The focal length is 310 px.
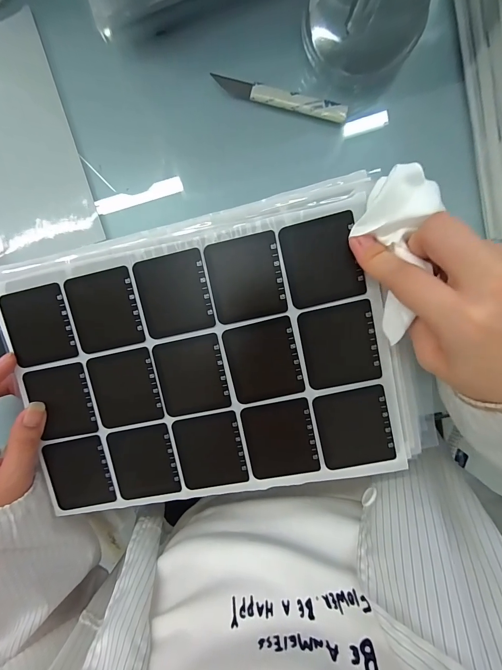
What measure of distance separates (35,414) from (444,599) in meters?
0.294

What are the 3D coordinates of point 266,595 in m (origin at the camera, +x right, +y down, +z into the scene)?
(0.010, 0.188, 0.215)

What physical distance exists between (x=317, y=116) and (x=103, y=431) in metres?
0.298

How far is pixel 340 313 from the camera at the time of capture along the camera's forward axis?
22.1cm

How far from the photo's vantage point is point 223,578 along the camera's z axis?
0.225m

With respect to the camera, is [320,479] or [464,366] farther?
[320,479]

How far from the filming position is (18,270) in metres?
0.207

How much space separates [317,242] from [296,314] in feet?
0.163

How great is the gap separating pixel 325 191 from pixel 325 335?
0.316ft

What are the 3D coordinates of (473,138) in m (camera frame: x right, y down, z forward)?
(0.167, -0.148, 0.265)

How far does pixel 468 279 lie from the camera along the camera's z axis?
17.1cm

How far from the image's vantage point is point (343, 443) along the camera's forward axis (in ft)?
0.741

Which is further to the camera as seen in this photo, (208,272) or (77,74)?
(77,74)

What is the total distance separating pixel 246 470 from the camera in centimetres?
22.6

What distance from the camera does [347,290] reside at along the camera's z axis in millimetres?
219

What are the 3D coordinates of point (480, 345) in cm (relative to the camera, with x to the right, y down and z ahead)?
(11.0, 0.6, 16.3)

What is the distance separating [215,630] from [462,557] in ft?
0.564

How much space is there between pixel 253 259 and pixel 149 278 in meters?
0.074

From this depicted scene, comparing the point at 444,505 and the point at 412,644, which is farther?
the point at 444,505

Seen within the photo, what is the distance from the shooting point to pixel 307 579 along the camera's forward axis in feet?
0.727

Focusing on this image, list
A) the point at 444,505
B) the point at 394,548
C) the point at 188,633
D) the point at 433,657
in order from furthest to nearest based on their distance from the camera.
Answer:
the point at 444,505, the point at 394,548, the point at 188,633, the point at 433,657

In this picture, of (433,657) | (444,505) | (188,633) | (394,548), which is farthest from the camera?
(444,505)

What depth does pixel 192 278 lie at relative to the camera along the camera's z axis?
0.703 ft
